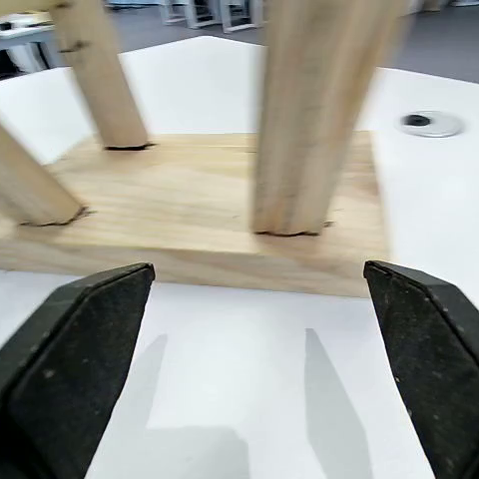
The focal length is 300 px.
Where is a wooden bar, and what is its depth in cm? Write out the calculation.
Location: (86, 35)
Endpoints: (78, 82), (121, 68)
Size in the image = √((121 - 78)² + (82 - 68)²) = 45 px
Real size ≈ 3.1 cm
Distance = focal length × real size / size in the image = 300 × 3.1 / 45 = 20.7 cm
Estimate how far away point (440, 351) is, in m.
0.062
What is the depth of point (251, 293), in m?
0.158
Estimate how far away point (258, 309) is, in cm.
15.1
